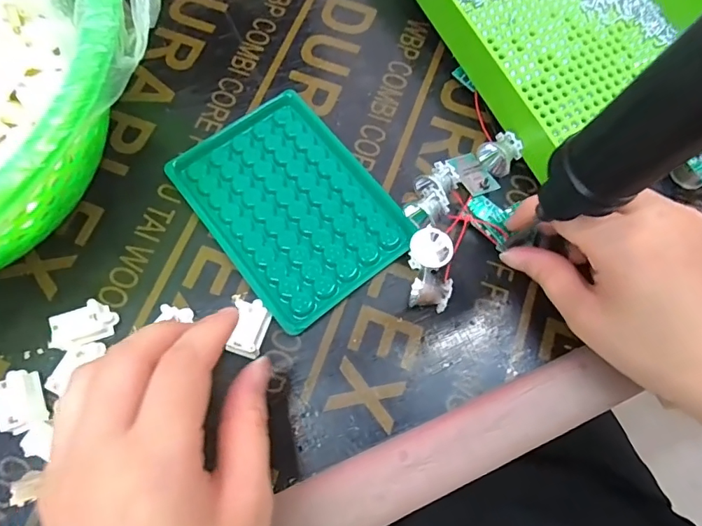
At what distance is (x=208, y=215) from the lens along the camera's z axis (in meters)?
0.263

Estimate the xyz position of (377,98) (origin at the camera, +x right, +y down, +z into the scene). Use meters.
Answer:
(0.017, -0.107, 0.298)

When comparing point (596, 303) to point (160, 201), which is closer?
point (596, 303)

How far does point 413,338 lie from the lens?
25.0 centimetres

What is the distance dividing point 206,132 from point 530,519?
313 mm

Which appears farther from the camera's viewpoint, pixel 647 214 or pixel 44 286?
pixel 44 286

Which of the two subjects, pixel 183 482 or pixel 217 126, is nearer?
pixel 183 482

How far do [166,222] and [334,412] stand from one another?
14.5 cm

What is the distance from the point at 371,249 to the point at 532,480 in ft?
0.634

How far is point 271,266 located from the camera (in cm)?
25.5

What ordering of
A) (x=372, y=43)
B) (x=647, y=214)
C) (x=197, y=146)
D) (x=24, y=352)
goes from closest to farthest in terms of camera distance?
(x=647, y=214), (x=24, y=352), (x=197, y=146), (x=372, y=43)

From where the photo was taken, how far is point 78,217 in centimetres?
26.6

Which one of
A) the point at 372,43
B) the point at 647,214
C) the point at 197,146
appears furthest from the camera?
the point at 372,43

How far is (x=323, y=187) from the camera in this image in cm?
27.4

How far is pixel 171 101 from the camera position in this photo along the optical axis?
292 mm

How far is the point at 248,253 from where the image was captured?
25.7 cm

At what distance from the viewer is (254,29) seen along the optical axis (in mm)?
312

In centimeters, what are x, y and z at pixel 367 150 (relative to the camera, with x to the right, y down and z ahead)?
(1.0, -7.1, 28.6)

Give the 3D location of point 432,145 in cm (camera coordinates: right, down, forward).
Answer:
(5.1, -7.4, 28.7)

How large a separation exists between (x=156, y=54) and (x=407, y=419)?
0.279 metres

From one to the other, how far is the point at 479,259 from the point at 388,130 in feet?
0.327

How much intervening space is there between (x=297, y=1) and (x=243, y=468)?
0.301m

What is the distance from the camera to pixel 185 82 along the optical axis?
0.299 meters
